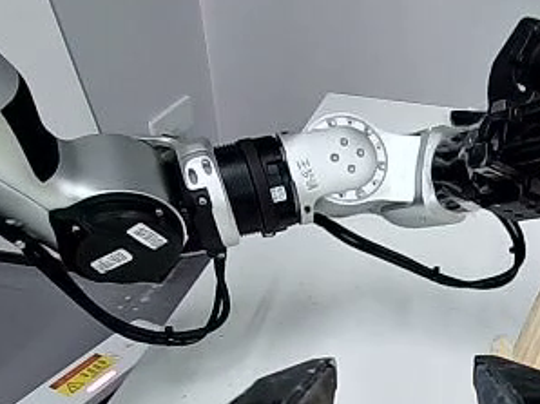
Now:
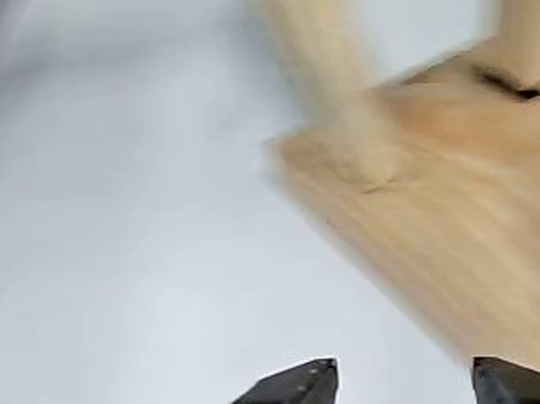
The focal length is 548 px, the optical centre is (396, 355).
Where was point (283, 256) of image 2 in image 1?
out of view
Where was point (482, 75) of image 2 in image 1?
out of view
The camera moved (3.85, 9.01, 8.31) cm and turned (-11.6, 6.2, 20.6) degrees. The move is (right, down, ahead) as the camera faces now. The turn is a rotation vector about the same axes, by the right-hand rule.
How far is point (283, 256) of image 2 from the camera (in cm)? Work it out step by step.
Same point in image 1: out of view, so can't triangulate
Depth: about 24.8 cm
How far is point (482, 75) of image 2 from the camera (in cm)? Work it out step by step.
Same point in image 1: out of view, so can't triangulate
Depth: about 29.6 cm
